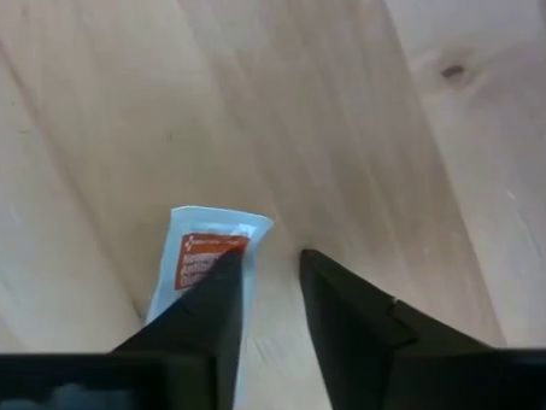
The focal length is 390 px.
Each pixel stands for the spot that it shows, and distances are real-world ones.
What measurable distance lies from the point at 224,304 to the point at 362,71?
0.191 ft

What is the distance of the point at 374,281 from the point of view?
10.5cm

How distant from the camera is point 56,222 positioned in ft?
0.310

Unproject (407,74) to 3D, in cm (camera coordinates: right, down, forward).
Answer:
(3.0, -2.9, 8.9)

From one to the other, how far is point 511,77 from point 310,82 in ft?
0.147

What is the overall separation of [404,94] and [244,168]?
4.0 cm

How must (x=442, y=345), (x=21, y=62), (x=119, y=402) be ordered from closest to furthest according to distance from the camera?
(x=119, y=402) → (x=442, y=345) → (x=21, y=62)

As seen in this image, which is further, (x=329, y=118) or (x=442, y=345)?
(x=329, y=118)

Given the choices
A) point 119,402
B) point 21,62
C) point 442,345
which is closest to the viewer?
point 119,402

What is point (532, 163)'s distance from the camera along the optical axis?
3.82 inches

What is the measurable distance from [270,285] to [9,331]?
0.074 metres

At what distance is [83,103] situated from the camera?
0.285 feet

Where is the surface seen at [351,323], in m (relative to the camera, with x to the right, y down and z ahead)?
(0.015, 0.023, 0.078)

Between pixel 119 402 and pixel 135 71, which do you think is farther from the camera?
pixel 135 71

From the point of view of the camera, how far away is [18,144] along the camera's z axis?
3.48 inches

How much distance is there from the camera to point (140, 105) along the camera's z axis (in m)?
0.088

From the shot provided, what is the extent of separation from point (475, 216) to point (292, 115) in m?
0.052

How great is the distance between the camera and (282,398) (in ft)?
0.378

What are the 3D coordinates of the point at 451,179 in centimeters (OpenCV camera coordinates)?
(4.3, -0.6, 9.7)

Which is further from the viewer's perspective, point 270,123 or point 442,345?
point 270,123

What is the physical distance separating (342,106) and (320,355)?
0.060 metres

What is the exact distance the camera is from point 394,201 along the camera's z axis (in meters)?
0.098

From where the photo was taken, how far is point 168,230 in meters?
0.096
